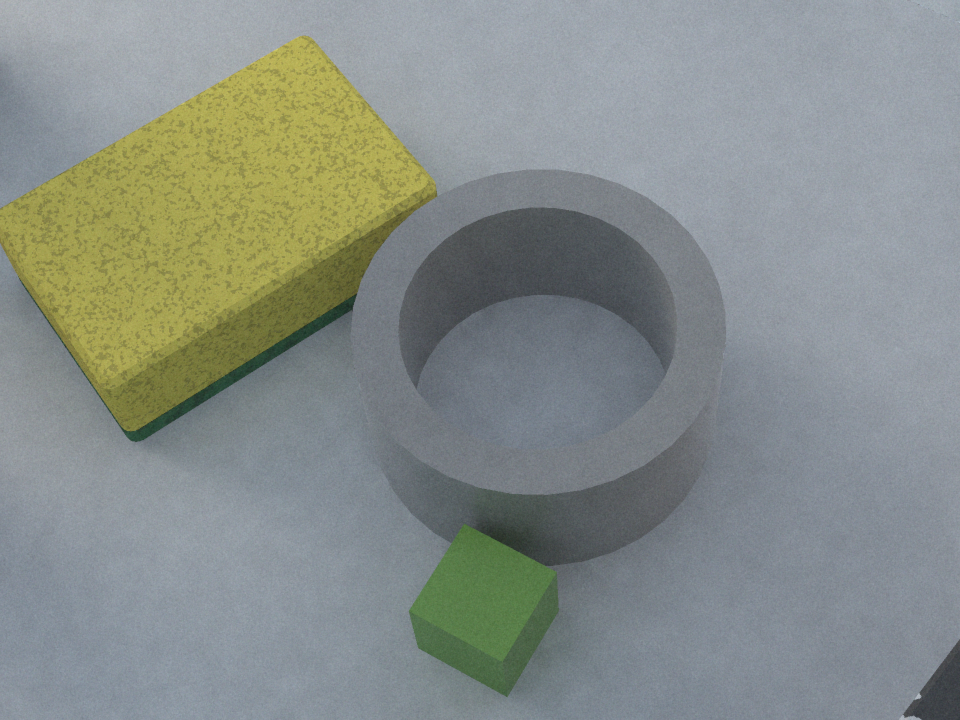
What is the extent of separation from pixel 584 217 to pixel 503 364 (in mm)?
57

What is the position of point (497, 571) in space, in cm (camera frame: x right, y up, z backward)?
(0.5, -5.6, -47.6)

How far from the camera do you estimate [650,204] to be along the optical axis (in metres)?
0.506

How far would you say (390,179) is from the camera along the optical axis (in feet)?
1.736

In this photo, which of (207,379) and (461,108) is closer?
(207,379)

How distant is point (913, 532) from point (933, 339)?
2.49 inches

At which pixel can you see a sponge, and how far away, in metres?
(214, 234), 0.523 metres

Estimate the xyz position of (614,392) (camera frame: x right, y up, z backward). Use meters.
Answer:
(0.040, -0.010, -0.532)

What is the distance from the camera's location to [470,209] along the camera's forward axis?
508mm

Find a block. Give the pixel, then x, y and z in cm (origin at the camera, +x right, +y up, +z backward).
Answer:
(485, 609), at (0.1, -6.5, -47.1)

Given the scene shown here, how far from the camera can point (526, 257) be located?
53.0 centimetres

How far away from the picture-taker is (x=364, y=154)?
1.752 ft

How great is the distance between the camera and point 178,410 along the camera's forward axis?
53.2 cm

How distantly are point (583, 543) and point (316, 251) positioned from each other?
0.373 ft

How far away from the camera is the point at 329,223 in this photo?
0.523 meters

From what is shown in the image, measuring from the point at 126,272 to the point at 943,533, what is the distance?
0.800 feet

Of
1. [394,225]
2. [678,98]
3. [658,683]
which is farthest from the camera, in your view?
[678,98]

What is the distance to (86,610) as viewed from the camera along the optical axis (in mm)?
508

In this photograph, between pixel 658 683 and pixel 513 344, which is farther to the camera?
pixel 513 344
